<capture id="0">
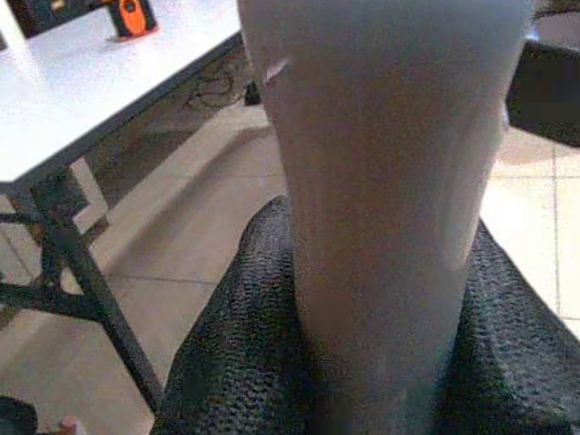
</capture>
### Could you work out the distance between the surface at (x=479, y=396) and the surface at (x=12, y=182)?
Just about 54.0 cm.

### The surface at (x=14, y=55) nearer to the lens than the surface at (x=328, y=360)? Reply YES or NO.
NO

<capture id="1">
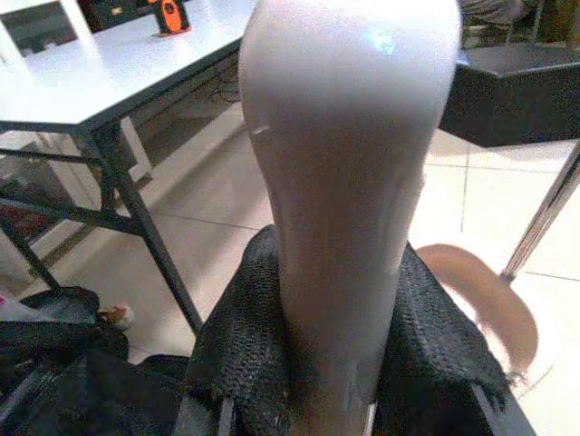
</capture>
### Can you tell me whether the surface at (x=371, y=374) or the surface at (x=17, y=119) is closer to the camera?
The closer one is the surface at (x=371, y=374).

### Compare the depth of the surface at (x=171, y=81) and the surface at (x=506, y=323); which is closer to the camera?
It looks like the surface at (x=506, y=323) is nearer.

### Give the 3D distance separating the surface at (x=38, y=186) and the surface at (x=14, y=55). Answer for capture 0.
Best guess: 66.3 cm.

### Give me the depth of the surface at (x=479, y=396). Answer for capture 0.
About 5.7 cm from the camera.

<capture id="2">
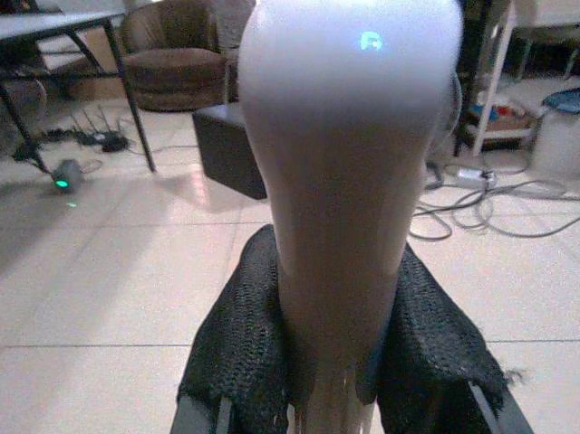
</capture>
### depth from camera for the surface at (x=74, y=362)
That's 85.9 cm.

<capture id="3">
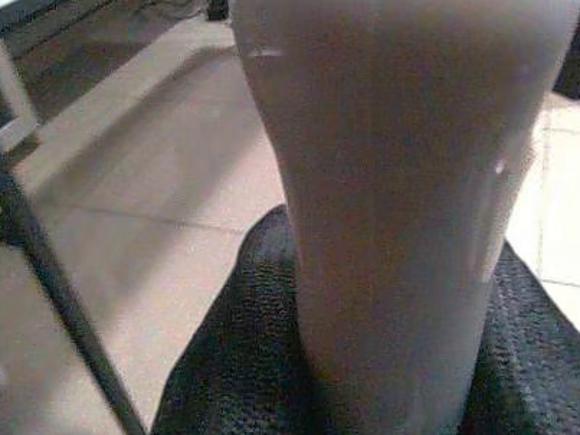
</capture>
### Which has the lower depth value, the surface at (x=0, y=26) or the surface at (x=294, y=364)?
Closer: the surface at (x=294, y=364)

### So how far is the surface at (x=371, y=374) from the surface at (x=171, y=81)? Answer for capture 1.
Approximately 60.6 cm.

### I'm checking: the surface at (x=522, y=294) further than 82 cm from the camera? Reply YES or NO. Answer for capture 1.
NO

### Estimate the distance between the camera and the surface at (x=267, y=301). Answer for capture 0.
6.2 cm, roughly.

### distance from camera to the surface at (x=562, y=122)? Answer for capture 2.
Maybe 130.9 cm.

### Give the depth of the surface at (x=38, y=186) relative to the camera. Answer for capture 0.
56.6 cm.

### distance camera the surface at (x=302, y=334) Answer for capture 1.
Depth: 6.1 cm.

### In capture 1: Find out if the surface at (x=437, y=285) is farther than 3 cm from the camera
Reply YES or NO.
YES

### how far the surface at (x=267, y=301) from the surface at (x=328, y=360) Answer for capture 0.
About 0.9 cm, straight-line.

